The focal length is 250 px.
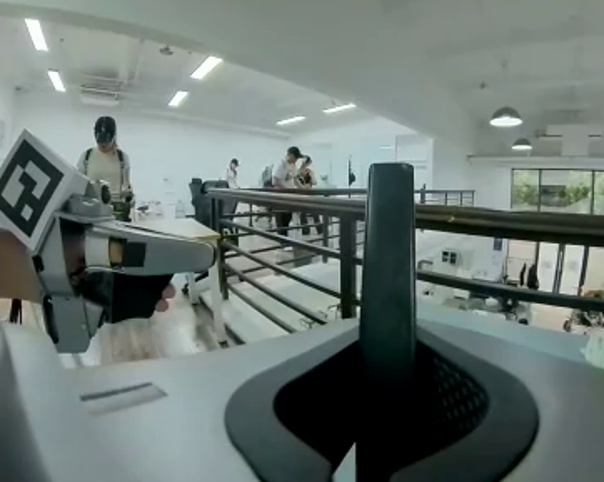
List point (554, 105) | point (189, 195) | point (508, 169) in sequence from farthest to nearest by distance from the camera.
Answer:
1. point (189, 195)
2. point (508, 169)
3. point (554, 105)

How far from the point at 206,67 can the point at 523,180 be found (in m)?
6.629

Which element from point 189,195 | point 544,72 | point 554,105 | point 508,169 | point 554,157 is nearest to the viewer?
point 544,72

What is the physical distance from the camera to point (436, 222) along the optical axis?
2.116 ft

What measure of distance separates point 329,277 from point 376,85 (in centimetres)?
240.7

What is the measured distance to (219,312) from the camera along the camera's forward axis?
1.712 meters

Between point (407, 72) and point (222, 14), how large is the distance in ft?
8.507

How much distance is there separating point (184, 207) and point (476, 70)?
262.74 inches

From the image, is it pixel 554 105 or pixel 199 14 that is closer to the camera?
pixel 199 14

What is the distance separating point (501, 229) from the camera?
1.641 feet

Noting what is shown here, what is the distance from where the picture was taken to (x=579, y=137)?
2.558 meters

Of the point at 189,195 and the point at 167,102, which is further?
the point at 189,195

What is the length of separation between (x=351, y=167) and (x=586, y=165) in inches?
205.88

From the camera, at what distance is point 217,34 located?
1.666 metres

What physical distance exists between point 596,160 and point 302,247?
20.160ft

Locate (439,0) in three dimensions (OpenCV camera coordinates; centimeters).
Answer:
(138.0, -281.1, 178.6)

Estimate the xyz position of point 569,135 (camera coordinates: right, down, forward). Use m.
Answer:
(5.062, -1.911, 2.705)

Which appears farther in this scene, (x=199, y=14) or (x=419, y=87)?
(x=419, y=87)

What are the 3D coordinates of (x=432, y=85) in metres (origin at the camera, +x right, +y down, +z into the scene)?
(2.006, -2.544, 3.184)

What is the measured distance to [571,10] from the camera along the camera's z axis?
3.002 feet

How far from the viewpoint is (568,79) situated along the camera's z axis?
1.846 meters

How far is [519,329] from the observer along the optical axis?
1.338 ft

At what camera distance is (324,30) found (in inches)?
81.01
